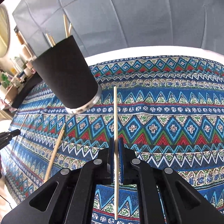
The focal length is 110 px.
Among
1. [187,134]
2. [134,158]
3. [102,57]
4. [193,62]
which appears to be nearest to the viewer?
[134,158]

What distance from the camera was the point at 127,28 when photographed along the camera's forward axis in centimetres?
32.4

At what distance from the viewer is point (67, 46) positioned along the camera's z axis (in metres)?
0.158

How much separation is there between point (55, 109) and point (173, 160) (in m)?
0.337

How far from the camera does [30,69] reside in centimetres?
54.2

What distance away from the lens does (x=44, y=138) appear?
244 millimetres

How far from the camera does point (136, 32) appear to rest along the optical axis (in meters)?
0.328

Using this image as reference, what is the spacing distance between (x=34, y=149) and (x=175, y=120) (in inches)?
14.02

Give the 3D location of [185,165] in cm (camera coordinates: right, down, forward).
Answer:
(11.3, 8.2, 11.7)

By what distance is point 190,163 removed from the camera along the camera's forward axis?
115mm

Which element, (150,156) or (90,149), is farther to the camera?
(90,149)

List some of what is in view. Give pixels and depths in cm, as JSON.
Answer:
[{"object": "black cup", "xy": [67, 76], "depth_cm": 18.9}]

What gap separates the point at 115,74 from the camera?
313 millimetres

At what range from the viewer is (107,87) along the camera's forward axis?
0.925 ft

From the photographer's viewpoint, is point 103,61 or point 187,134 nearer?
point 187,134

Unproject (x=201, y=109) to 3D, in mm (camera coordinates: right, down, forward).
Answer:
(181, -7, 158)

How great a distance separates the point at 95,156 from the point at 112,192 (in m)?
0.071

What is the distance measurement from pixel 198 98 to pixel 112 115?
0.198 meters
